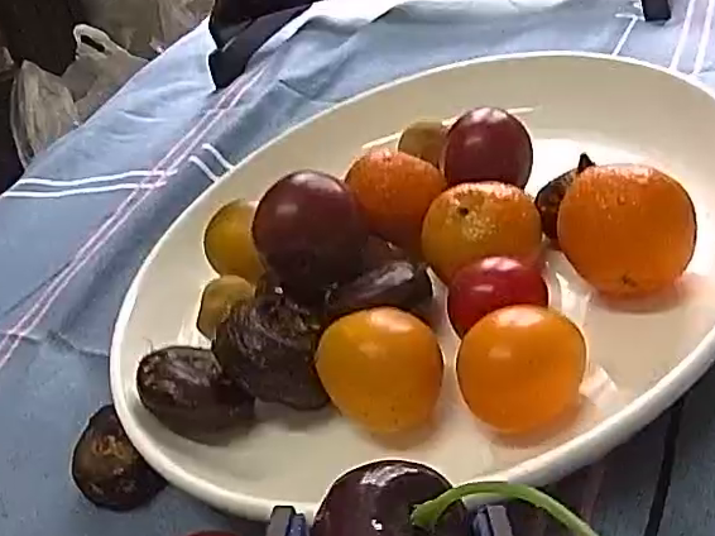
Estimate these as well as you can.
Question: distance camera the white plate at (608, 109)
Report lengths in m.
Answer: About 0.320 meters.

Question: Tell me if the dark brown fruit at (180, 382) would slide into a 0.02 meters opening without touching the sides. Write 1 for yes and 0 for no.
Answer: 0

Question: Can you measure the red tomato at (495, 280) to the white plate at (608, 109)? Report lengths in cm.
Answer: About 12.7 centimeters.

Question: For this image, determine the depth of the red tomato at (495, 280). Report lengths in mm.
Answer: About 243 millimeters.

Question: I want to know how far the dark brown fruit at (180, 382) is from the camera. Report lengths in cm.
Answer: About 25.6 centimeters.

